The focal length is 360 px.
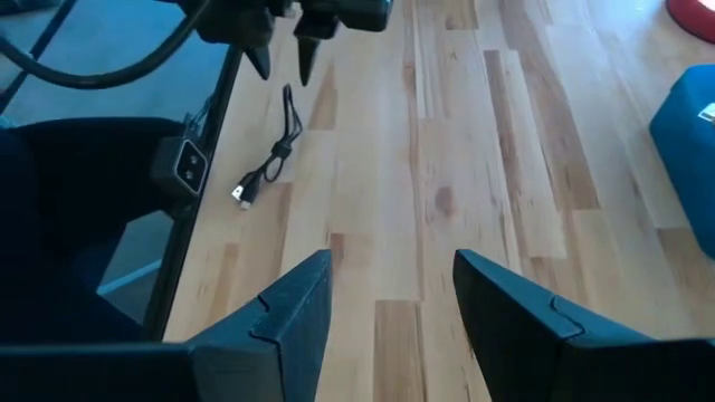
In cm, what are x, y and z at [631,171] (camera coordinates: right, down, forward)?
(27.9, -3.1, 37.5)

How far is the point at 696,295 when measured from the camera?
12.36 inches

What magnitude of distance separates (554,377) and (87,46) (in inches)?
94.36

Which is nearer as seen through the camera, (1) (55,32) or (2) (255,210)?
(2) (255,210)

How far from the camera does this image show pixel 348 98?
437 mm

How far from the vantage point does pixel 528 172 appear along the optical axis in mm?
379

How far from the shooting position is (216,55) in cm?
48.4

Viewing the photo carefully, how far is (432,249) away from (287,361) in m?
0.29

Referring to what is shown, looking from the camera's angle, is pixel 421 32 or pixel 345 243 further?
pixel 421 32

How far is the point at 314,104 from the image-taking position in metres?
0.43

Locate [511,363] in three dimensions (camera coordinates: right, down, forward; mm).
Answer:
(30, 33, 74)

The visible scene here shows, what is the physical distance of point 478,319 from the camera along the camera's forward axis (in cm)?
8.9

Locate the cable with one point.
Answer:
(268, 162)

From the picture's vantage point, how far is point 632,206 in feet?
1.17

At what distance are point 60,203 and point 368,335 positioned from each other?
1.710ft

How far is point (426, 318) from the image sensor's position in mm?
315

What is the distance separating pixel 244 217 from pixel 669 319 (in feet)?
1.30
